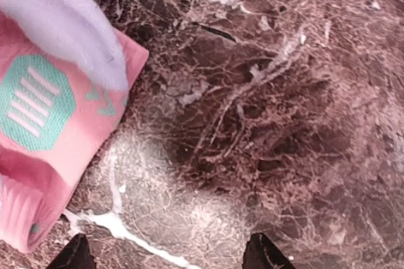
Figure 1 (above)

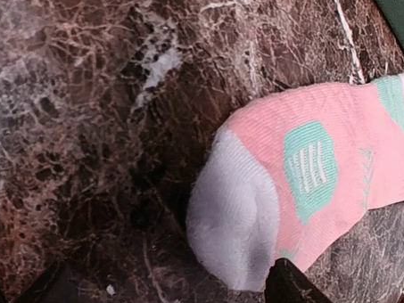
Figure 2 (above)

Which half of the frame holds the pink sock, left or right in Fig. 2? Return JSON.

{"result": "right"}

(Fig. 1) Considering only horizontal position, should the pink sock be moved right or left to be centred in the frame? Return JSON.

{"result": "right"}

